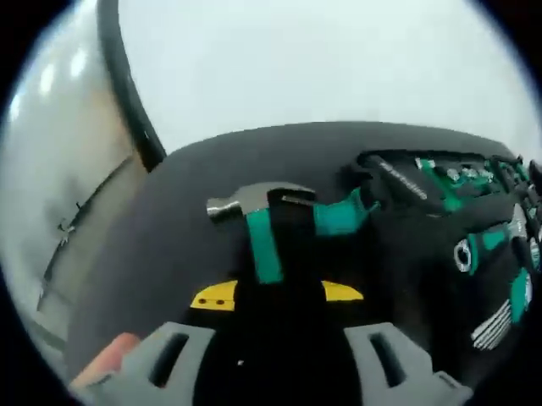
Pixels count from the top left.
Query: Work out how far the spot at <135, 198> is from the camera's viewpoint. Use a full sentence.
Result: The spot at <135, 198> is at a depth of 0.271 m.
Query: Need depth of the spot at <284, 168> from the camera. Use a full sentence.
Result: From where the picture was taken, the spot at <284, 168> is about 0.227 m away.
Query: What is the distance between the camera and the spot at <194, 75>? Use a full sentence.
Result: The spot at <194, 75> lies at roughly 0.280 m from the camera.
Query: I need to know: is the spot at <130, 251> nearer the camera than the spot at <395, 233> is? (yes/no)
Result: no
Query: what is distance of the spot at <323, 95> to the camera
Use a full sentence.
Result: Measured from the camera, the spot at <323, 95> is 0.302 m away.
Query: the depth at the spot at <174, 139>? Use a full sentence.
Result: The spot at <174, 139> appears at a camera distance of 0.395 m.
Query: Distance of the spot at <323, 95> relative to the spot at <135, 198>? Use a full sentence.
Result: The spot at <323, 95> lies at a distance from the spot at <135, 198> of about 0.422 m.
